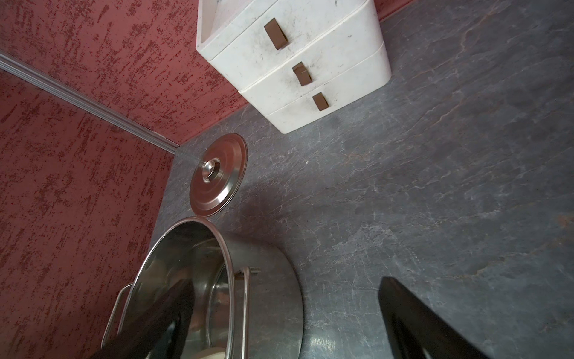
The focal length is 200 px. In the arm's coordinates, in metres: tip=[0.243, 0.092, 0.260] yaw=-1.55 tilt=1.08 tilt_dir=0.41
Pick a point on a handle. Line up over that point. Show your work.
Handle: pixel (248, 271)
Where the gripper would land: (391, 292)
Error right in the image ≈ -0.121 m
Error up in the image ≈ 0.019 m
Image right, in the arm's axes = (cos(yaw), sin(yaw)) = (cos(-1.55), sin(-1.55)) = (0.021, -1.000)
Image up, in the arm's axes = (-sin(yaw), cos(yaw)) = (1.000, 0.021)
Move = error right × image right + error up × image up = -0.121 × (0.021, -1.000) + 0.019 × (1.000, 0.021) = (0.016, 0.121) m
Target = tip + move = (0.243, 0.092) + (0.016, 0.121) = (0.259, 0.213) m
Length of the move = √(0.016² + 0.121²) = 0.122 m
Already lined up (within 0.02 m)? 0.122 ≥ 0.02, so no
